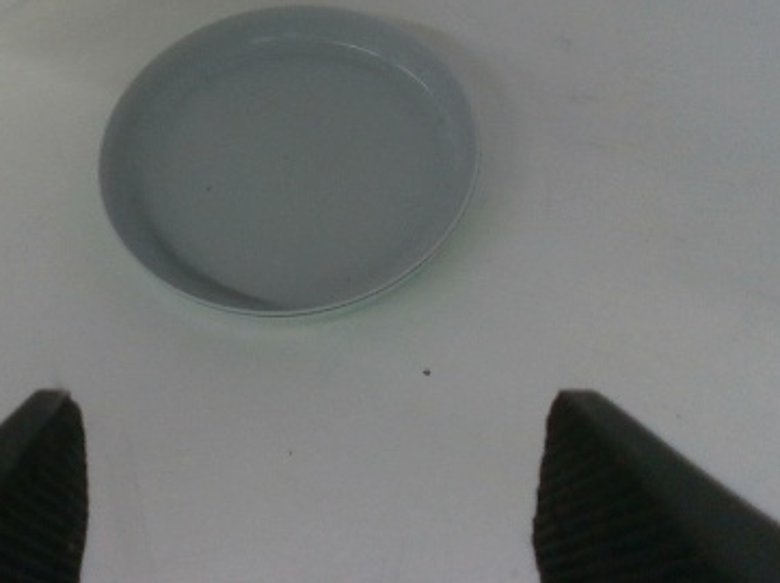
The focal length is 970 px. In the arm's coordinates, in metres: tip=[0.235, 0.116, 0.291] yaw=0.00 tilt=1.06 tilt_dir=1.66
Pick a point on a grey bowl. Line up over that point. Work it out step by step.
Grey bowl: at (288, 165)
Where the gripper would land: below the picture
Gap right in the picture ≈ -0.033 m
Gap up in the picture ≈ 0.274 m
Picture right, in the arm's axes = (cos(yaw), sin(yaw)) = (cos(0.00), sin(0.00)) = (1.000, 0.000)
Picture up, in the arm's axes = (-sin(yaw), cos(yaw)) = (0.000, 1.000)
Move = gap right × picture right + gap up × picture up = -0.033 × (1.000, 0.000) + 0.274 × (0.000, 1.000) = (-0.033, 0.274) m
Goal = tip + move = (0.235, 0.116) + (-0.033, 0.274) = (0.202, 0.390) m
Length of the move = √((-0.033)² + 0.274²) = 0.276 m
Lined up before the move (within 0.02 m)? 0.276 ≥ 0.02, so no
